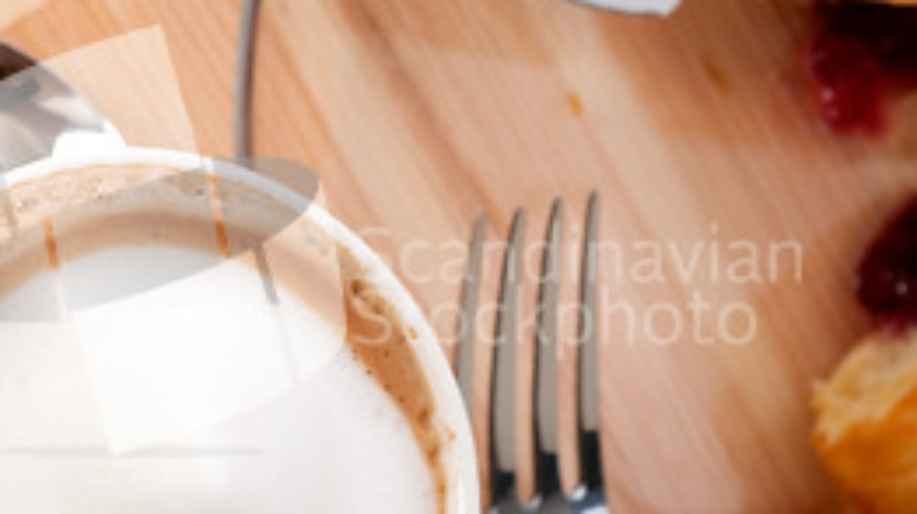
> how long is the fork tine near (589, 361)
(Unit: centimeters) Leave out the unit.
4.7
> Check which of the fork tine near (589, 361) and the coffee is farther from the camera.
fork tine
